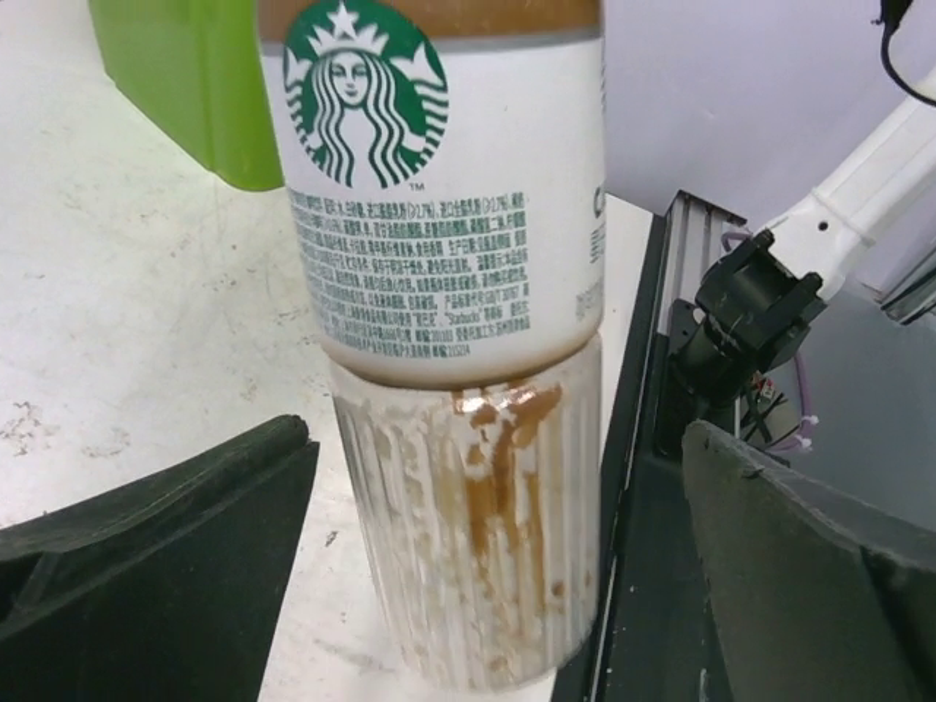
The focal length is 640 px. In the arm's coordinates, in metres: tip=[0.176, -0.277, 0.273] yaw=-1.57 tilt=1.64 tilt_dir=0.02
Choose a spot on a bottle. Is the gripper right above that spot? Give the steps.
Bottle: at (439, 95)
Spot straight below the gripper: (493, 430)
Offset right in the image ~ -0.030 m
Offset up in the image ~ -0.011 m, ignoring height (the point only appears above the landing spot because of the viewpoint)
Image right, in the arm's axes = (cos(yaw), sin(yaw)) = (cos(-1.57), sin(-1.57)) = (0.001, -1.000)
Image up, in the arm's axes = (-sin(yaw), cos(yaw)) = (1.000, 0.001)
Move = offset right * image right + offset up * image up = -0.030 * (0.001, -1.000) + (-0.011) * (1.000, 0.001) = (-0.011, 0.030) m
Goal = tip + move = (0.176, -0.277) + (-0.011, 0.030) = (0.165, -0.247) m
Length of the move = sqrt((-0.011)**2 + 0.030**2) = 0.032 m
Lined up (within 0.02 m)? 0.032 >= 0.02, so no
